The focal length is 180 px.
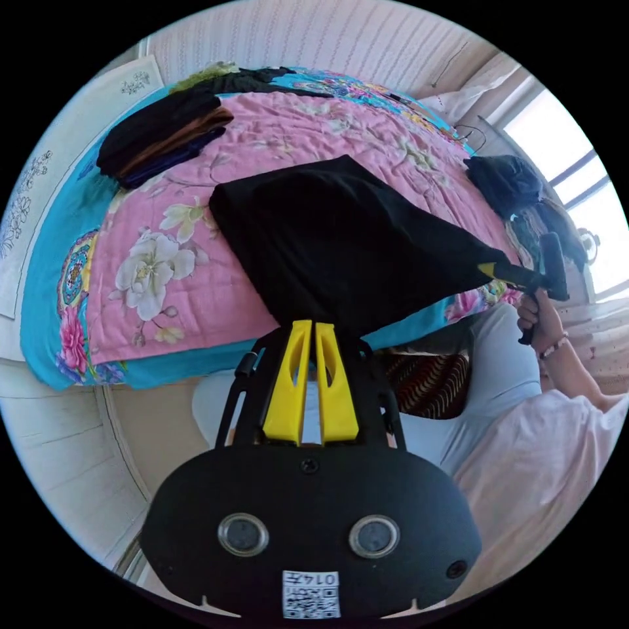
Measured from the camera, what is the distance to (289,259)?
0.226m

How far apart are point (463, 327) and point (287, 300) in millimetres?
587

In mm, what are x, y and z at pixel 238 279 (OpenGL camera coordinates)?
(-103, 54, -223)

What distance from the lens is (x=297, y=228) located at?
22.9 cm

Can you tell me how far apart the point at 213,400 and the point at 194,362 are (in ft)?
0.213

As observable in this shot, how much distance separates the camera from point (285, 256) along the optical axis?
0.225 m

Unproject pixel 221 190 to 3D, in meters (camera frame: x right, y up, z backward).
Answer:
(-0.143, 0.195, -0.213)

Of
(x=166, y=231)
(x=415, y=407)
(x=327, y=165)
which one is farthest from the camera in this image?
(x=415, y=407)

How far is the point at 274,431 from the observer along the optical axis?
2.34 inches

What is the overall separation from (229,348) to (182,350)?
0.231 feet

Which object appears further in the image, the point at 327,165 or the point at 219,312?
the point at 327,165

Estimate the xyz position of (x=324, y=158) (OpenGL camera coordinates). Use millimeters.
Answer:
(14, 331, -291)

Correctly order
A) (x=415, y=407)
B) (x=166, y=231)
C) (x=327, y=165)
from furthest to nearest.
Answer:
(x=415, y=407), (x=327, y=165), (x=166, y=231)

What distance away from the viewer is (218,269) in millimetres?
215

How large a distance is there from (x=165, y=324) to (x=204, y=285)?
0.250ft

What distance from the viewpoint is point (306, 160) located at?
0.904 feet

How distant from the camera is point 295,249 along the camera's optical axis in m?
0.231

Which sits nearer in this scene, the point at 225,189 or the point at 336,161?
the point at 225,189

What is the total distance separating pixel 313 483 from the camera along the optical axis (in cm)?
4.1

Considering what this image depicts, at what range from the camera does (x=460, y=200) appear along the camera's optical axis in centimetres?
38.5

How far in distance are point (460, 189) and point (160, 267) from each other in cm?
80.6

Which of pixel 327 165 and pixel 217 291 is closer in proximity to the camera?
pixel 217 291

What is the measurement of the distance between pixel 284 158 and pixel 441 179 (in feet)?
1.570
